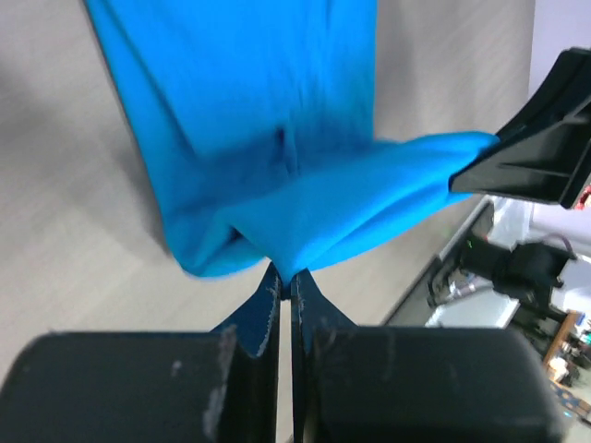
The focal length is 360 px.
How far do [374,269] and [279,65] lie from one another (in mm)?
273

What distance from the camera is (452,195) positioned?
0.279 metres

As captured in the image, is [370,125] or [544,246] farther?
[544,246]

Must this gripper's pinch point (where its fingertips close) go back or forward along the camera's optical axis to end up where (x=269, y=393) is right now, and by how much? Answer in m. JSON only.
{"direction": "back", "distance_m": 0.095}

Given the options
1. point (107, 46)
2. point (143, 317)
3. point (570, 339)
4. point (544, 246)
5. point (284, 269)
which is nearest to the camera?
point (284, 269)

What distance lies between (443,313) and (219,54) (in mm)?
592

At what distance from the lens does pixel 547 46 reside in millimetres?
574

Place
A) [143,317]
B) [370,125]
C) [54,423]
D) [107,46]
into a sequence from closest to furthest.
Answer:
[54,423] → [107,46] → [143,317] → [370,125]

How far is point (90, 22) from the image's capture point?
18.1cm

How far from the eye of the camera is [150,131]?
0.215 m

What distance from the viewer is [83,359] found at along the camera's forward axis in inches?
1.27

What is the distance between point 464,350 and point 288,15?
0.886ft

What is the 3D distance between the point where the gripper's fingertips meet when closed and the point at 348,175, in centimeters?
8.0

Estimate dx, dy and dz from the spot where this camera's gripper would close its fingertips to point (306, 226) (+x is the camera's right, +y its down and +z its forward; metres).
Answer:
(0.008, -0.017, 0.008)

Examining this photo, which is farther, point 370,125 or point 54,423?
point 370,125

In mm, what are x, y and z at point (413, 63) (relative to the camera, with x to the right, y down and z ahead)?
(120, -164, 369)

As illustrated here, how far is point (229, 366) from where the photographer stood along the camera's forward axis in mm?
35

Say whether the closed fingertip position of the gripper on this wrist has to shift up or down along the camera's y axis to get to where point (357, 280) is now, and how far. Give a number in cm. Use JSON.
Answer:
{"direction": "down", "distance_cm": 4.8}

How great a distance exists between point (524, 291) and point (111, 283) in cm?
52.4

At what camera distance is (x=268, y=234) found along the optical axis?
156 millimetres

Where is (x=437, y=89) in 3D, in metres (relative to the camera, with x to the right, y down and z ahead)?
(0.162, -0.155, 0.415)

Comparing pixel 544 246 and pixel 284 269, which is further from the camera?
pixel 544 246

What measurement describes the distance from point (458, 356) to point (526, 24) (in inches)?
25.99

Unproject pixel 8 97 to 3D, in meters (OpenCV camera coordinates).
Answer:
(-0.136, -0.060, 0.169)

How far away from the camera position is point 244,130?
0.257m

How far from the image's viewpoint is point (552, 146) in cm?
25.6
